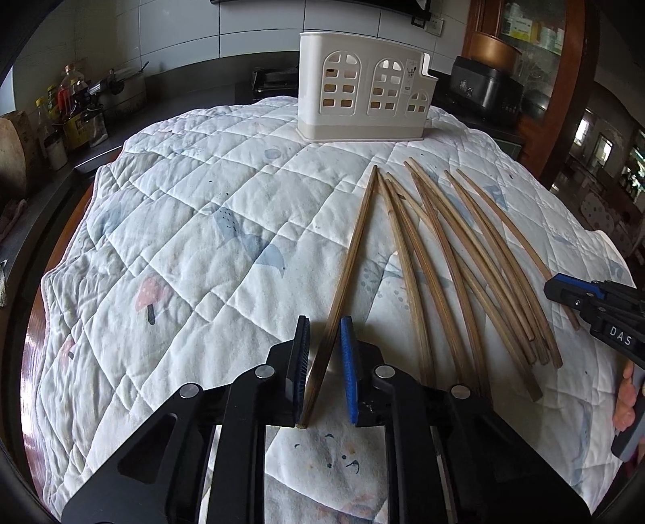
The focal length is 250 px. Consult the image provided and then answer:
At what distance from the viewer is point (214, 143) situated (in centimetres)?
27.9

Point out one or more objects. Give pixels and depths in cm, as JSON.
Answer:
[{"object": "white quilted cloth", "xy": [182, 242], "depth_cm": 16.5}, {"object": "cream utensil holder", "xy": [363, 101], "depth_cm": 25.8}]

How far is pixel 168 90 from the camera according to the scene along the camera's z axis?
0.645 metres

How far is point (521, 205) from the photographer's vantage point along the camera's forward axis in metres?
0.249

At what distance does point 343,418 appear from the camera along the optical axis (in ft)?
0.326

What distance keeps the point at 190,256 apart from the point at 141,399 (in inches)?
4.03

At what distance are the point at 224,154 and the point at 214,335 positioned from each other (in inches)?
8.69

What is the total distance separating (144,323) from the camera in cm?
12.1

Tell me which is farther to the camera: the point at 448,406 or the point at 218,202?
the point at 218,202

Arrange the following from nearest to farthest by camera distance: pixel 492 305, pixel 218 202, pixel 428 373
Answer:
1. pixel 428 373
2. pixel 492 305
3. pixel 218 202

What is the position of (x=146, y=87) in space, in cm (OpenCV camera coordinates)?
(-69.0, -67.0, 58.7)

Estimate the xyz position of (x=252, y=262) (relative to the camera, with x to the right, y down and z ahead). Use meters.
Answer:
(-0.048, 0.001, 0.157)

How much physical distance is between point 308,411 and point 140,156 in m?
0.367

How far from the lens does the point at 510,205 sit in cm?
24.3

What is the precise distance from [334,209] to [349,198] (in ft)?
0.071

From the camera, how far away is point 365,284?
0.152 metres

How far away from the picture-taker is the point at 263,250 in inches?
6.48

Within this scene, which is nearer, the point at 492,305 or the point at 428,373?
the point at 428,373
